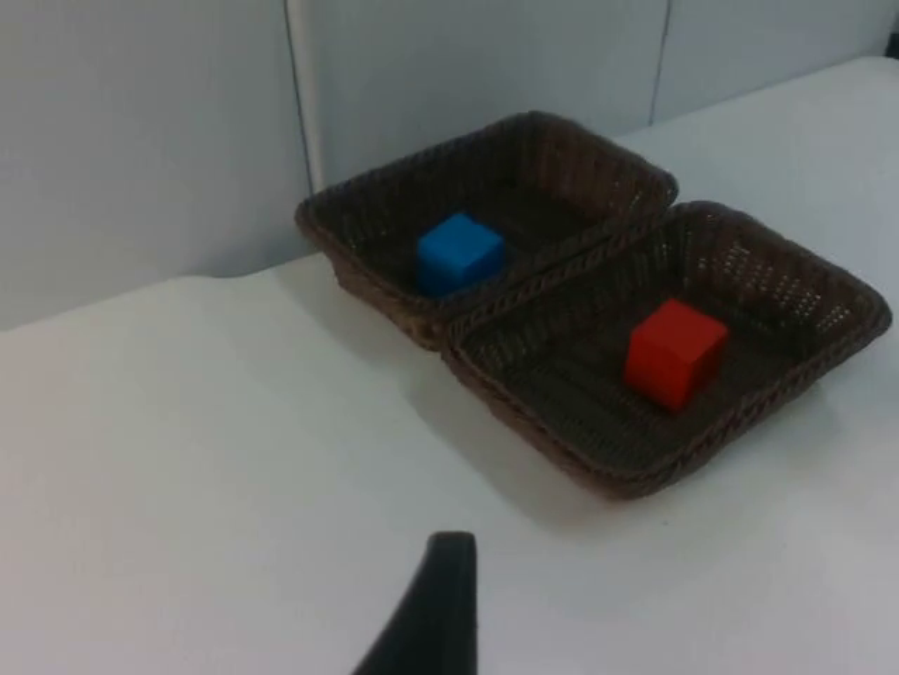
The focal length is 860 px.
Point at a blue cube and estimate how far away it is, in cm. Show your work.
Pixel: (460, 252)
Edge pixels: (417, 273), (497, 233)
Apparent size = sqrt((497 - 417)^2 + (273 - 233)^2) = 89 px
Real size ≈ 7.1 cm
Distance from the camera = focal length * real size / apparent size = 860 * 7.1 / 89 = 68.6 cm
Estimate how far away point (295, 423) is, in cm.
62.7
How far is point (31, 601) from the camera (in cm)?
52.1
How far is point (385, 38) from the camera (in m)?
0.73
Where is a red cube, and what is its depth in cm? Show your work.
Pixel: (676, 350)
Edge pixels: (650, 397), (696, 310)
Apparent size = sqrt((696 - 650)^2 + (397 - 310)^2) = 98 px
Real size ≈ 7.0 cm
Distance from the camera = focal length * real size / apparent size = 860 * 7.0 / 98 = 61.4 cm
